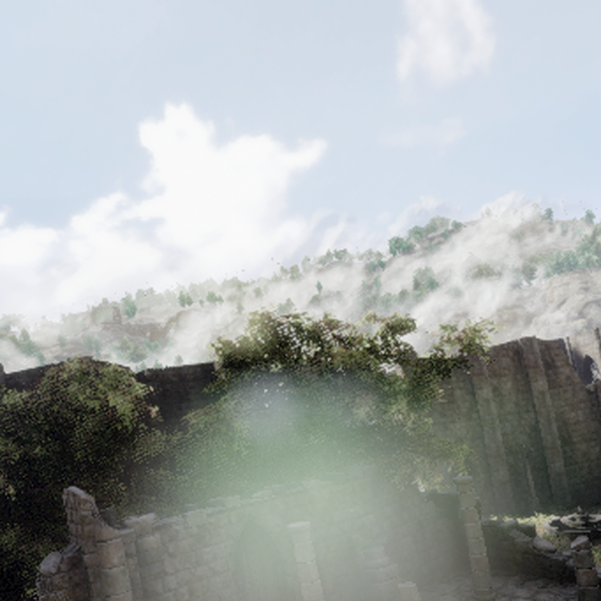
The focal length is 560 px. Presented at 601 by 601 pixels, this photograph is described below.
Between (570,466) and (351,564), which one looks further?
(570,466)

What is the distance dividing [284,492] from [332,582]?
133 inches

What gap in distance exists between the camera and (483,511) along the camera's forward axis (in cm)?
4017

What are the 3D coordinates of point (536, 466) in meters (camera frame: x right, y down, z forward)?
(17.05, 12.49, 41.58)

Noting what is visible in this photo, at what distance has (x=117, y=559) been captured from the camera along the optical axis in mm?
13117

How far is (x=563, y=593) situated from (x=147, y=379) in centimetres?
2775

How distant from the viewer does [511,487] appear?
40.9 m

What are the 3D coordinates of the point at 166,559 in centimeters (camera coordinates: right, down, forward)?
(-369, 719, 1447)

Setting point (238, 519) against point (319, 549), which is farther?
point (319, 549)

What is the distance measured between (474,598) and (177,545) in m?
10.2

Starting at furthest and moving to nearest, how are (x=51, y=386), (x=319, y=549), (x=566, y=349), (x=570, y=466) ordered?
(x=566, y=349) → (x=570, y=466) → (x=51, y=386) → (x=319, y=549)

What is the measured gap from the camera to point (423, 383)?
2252 centimetres

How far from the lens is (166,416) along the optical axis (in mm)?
38044

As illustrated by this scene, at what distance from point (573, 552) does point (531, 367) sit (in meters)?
28.5

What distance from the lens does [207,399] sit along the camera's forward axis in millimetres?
39528

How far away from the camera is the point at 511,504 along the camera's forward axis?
40.2 m

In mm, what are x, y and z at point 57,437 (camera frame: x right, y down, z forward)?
(-8483, 4898, 18503)

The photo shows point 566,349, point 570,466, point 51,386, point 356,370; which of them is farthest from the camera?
point 566,349

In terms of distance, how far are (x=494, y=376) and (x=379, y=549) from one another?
1066 inches

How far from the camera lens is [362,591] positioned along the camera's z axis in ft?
58.6

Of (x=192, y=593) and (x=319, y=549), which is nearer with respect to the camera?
(x=192, y=593)

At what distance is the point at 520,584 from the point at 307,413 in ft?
30.5

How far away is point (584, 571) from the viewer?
1562 cm
